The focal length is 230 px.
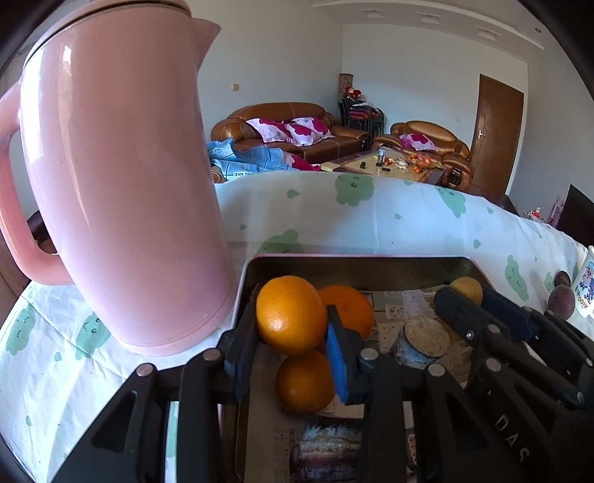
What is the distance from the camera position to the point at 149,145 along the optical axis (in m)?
0.088

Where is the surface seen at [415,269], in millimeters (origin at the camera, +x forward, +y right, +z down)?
(172, 107, 13)

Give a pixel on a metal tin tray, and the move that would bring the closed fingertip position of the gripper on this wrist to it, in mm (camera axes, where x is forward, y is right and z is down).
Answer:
(356,259), offset (34, 50, -30)

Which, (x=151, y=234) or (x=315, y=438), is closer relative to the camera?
(x=315, y=438)

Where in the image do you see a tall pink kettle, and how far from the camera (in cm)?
[123, 185], 8.5 cm

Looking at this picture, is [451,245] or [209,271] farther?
[451,245]

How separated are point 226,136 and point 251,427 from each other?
2411 millimetres

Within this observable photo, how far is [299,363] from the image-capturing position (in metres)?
0.112

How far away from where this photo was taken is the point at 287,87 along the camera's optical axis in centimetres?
260.5

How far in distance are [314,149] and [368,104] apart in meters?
2.094

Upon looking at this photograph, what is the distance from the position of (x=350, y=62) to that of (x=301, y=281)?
4.890 metres

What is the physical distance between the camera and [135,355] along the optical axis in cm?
13.8

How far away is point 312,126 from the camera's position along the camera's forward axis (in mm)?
2484

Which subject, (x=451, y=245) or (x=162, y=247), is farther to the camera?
(x=451, y=245)

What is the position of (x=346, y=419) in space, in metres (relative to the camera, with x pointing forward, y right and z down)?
(0.084, 0.027, 0.078)

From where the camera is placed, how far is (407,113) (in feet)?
10.006

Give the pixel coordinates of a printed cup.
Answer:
[587,286]

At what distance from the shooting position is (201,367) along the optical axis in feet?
0.222

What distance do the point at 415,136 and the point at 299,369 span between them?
3.627 m

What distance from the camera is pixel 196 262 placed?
13.9 centimetres
